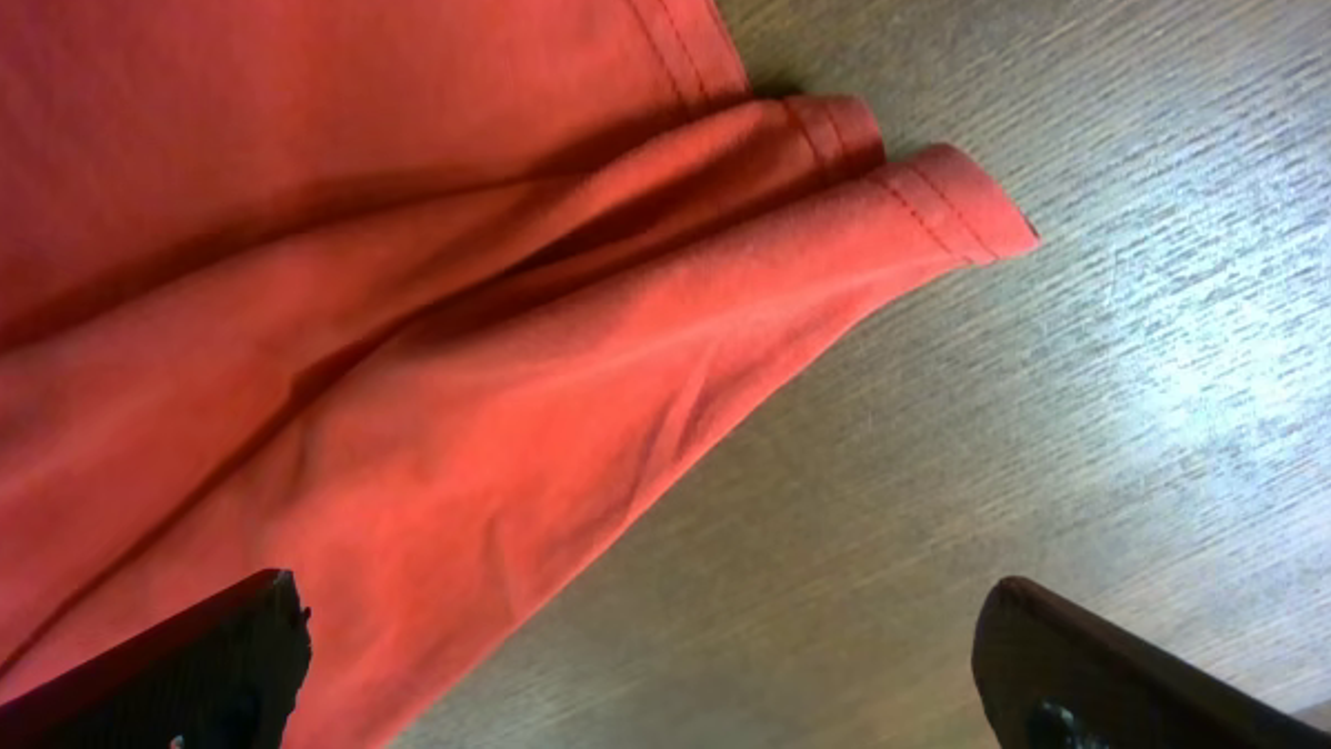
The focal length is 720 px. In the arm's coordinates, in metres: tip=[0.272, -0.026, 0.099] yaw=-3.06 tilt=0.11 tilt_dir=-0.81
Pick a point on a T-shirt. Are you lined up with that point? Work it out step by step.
T-shirt: at (403, 247)
Spot straight below the gripper: (669, 350)
Gap right in the picture ≈ -0.070 m
Gap up in the picture ≈ 0.026 m
Picture right, in the arm's axes = (cos(yaw), sin(yaw)) = (cos(-3.06), sin(-3.06)) = (-0.997, -0.082)
Picture up, in the arm's axes = (-sin(yaw), cos(yaw)) = (0.082, -0.997)
Move = gap right × picture right + gap up × picture up = -0.070 × (-0.997, -0.082) + 0.026 × (0.082, -0.997) = (0.072, -0.020) m
Goal = tip + move = (0.272, -0.026) + (0.072, -0.020) = (0.344, -0.046) m
Length of the move = √(0.072² + (-0.020)²) = 0.075 m
Lined up (within 0.02 m)? 0.075 ≥ 0.02, so no
